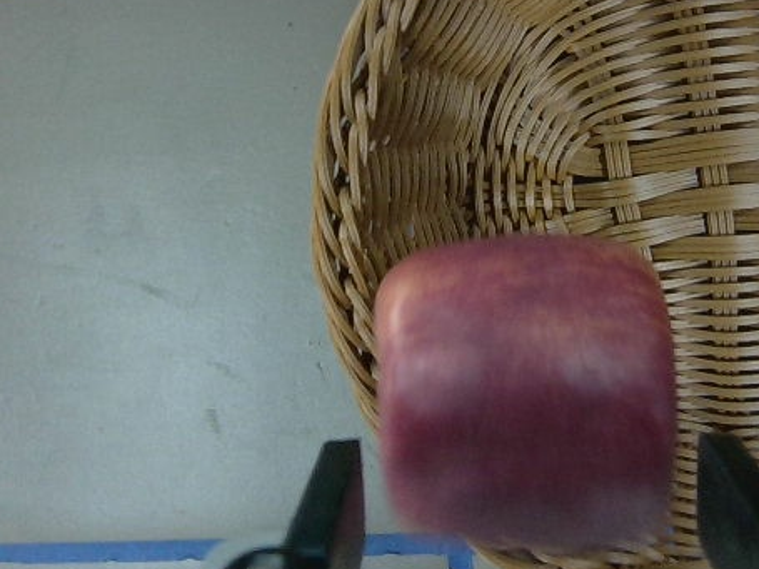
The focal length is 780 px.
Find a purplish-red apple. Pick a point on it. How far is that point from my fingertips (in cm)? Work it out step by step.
Where the fingertips would meet: at (527, 472), depth ≈ 16.0 cm
Purplish-red apple: at (526, 387), depth ≈ 17.5 cm
Forward = object depth - fingertip depth = 17.5 - 16.0 = 1.5 cm
Right of the fingertips ≈ 0.1 cm
Down from the fingertips ≈ -1.4 cm
Total distance = √(forward² + right² + down²) = √(1.5² + 0.1² + (-1.4)²) = 2.1 cm
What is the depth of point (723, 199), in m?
0.261
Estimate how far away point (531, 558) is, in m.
0.230
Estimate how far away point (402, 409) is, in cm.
18.0
